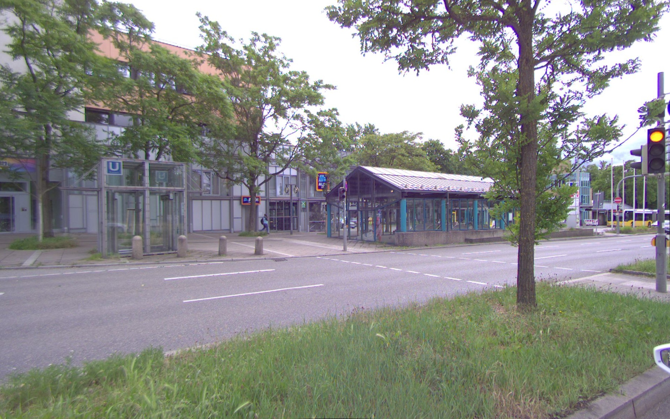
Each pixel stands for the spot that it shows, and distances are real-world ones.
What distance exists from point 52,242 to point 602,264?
68.3 ft

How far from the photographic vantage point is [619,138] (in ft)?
13.0

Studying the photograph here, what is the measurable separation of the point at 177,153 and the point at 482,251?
14182 millimetres

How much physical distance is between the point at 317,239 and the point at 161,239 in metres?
8.92

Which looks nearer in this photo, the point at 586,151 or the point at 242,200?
the point at 586,151

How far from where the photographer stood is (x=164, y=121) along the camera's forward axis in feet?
50.1

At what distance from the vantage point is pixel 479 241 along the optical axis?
2115 cm

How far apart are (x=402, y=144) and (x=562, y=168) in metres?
32.2

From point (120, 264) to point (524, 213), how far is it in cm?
1166

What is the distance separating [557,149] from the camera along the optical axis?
489 cm

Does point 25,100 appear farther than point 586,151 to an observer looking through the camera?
Yes

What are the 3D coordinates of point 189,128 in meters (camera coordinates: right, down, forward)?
(-7.97, -4.34, 18.49)

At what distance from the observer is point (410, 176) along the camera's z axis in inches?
863

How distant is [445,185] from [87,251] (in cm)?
1878

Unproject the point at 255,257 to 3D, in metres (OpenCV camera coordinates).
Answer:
(-3.15, 1.68, 13.16)

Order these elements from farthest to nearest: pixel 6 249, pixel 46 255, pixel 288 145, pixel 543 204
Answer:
pixel 288 145 > pixel 6 249 > pixel 46 255 > pixel 543 204

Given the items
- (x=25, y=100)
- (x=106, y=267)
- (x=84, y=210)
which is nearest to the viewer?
(x=106, y=267)

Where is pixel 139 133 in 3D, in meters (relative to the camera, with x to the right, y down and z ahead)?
(-8.72, -3.33, 15.10)

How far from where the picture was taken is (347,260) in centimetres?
1193

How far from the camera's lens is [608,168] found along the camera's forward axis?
74936 mm

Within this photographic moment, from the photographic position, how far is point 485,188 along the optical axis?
191 inches

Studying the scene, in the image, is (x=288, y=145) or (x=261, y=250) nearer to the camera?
(x=261, y=250)

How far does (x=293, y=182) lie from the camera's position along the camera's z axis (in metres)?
27.8
